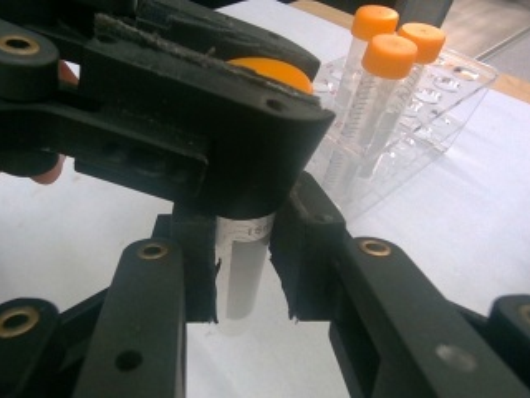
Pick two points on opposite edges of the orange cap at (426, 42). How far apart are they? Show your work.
True size ≈ 1.9 cm
Endpoints: (414, 23), (436, 57)
Size in the image = √((436 − 414)² + (57 − 23)²) = 40 px
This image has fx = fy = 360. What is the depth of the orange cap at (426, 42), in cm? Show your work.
Depth = focal length × true size ÷ size in the image = 360 × 1.9 ÷ 40 = 17.1 cm
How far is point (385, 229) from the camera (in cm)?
24.0
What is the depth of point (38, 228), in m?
0.23
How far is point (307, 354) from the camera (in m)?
0.18
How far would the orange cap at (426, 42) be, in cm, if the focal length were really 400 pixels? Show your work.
Depth = focal length × true size ÷ size in the image = 400 × 1.9 ÷ 40 = 19.0 cm
